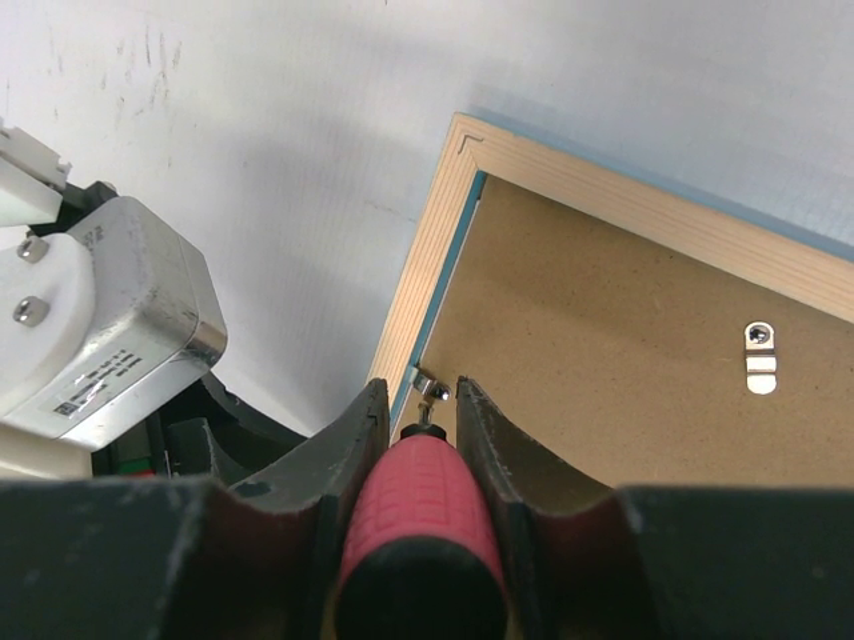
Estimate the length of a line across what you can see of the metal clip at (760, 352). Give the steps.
Actual size: about 2.3 cm
Opposite edges: (760, 322), (760, 394)
Apparent size = 394 - 322 = 72 px
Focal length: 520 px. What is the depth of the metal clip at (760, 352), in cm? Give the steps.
Distance from the camera = focal length * actual size / apparent size = 520 * 2.3 / 72 = 16.6 cm
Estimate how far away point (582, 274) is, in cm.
17.7
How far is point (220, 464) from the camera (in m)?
0.15
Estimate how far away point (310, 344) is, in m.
0.25
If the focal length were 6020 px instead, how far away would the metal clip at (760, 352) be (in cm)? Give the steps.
Distance from the camera = focal length * actual size / apparent size = 6020 * 2.3 / 72 = 192.3 cm
